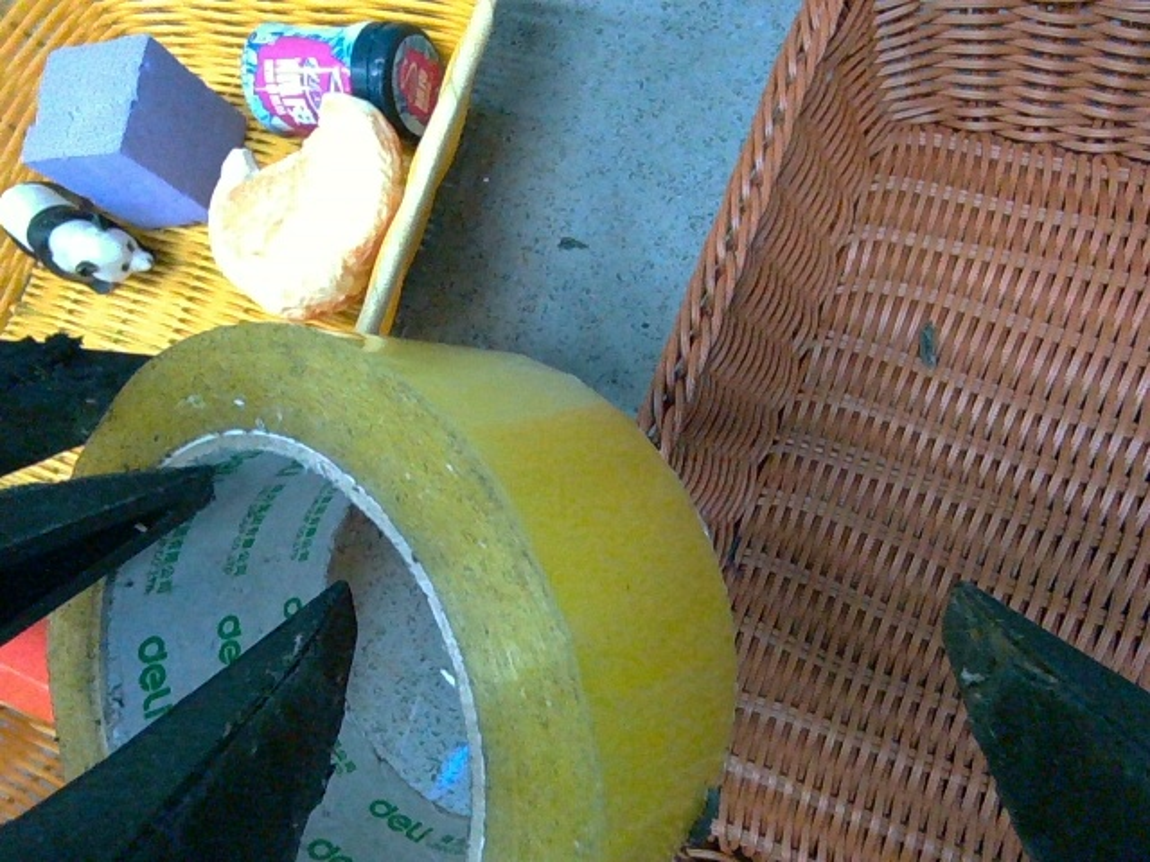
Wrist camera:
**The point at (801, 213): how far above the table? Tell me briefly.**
The point at (801, 213) is 3.7cm above the table.

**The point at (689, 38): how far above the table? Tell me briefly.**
The point at (689, 38) is 0.0cm above the table.

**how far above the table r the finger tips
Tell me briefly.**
The tool tip's height over the table is 16.8cm.

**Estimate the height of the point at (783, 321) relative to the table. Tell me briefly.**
Measured up from the table, the point at (783, 321) is at 2.7cm.

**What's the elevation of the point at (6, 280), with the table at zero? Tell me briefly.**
The point at (6, 280) is 1.6cm above the table.

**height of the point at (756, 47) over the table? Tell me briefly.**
Measured up from the table, the point at (756, 47) is at 0.0cm.

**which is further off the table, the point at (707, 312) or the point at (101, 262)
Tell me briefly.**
Of the point at (707, 312) and the point at (101, 262), the point at (707, 312) is higher.

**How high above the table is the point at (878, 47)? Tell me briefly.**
The point at (878, 47) is 4.0cm above the table.

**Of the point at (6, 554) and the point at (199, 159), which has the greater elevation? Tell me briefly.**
Of the point at (6, 554) and the point at (199, 159), the point at (6, 554) is higher.

